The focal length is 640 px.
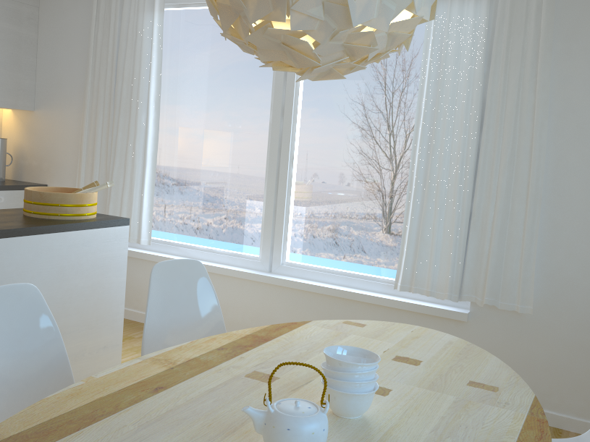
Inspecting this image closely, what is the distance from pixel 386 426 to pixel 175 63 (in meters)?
3.67

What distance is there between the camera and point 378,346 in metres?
2.31

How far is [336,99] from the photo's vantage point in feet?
13.6

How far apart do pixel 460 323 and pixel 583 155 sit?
1.16 metres

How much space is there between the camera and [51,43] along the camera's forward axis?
5145 mm

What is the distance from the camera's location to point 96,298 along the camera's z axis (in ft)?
11.1

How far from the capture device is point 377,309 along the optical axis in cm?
401

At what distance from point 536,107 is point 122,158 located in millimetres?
2896

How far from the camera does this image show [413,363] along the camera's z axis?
2162 mm

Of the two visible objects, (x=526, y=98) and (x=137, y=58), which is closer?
(x=526, y=98)

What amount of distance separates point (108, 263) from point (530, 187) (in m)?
2.31

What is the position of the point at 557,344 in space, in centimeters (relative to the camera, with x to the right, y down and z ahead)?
(143, 67, 356)

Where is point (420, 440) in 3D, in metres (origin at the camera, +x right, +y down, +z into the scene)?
(0.30, 0.53, 1.59)

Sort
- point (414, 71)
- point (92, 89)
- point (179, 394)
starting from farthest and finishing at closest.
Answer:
point (92, 89) → point (414, 71) → point (179, 394)

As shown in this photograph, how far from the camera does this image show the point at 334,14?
4.52 feet

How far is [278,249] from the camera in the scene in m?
4.37

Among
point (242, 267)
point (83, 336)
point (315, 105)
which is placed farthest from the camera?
point (242, 267)

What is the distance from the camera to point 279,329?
2.42m

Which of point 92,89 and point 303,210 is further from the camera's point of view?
point 92,89

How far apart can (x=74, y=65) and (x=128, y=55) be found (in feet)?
2.11

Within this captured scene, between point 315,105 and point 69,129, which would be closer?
point 315,105

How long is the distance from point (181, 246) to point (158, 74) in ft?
4.20

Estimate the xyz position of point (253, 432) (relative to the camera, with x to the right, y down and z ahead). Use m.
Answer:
(-0.10, 0.50, 1.54)
